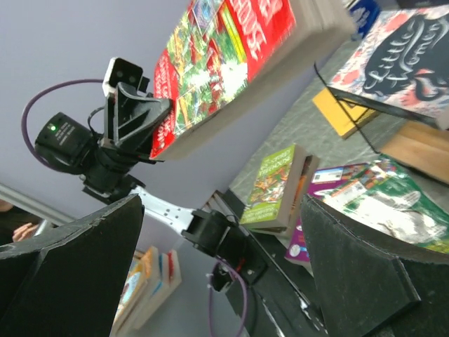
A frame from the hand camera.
**Question:** Along the approach direction, how far is the purple book past the fingertips, in cm? Format: JSON
**Answer:** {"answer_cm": 25.2}

**Question:** Which way to the purple book from the tool tip, left or right? Format: JSON
**Answer:** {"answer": "right"}

